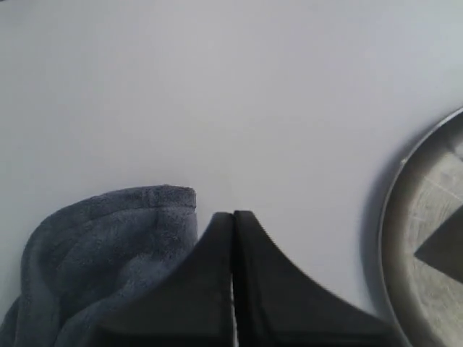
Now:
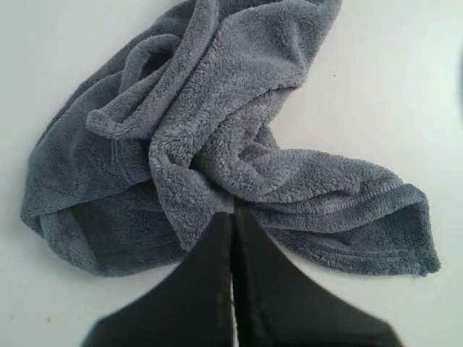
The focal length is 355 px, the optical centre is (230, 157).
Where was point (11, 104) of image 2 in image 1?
out of view
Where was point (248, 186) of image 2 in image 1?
out of view
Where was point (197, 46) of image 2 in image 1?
out of view
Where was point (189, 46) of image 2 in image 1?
out of view
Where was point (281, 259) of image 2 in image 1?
on the gripper
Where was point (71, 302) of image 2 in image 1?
out of view
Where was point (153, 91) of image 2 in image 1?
out of view
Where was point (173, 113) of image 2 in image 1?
out of view
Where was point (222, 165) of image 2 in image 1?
out of view
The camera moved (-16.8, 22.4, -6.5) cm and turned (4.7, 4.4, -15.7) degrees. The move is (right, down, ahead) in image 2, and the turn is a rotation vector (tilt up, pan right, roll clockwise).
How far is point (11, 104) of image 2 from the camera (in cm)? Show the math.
Match in image 1: out of view, so can't triangulate
Depth by eye ≈ 36.5 cm
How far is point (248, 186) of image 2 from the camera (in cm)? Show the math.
Match in image 1: out of view, so can't triangulate
Depth by eye ≈ 24.8 cm
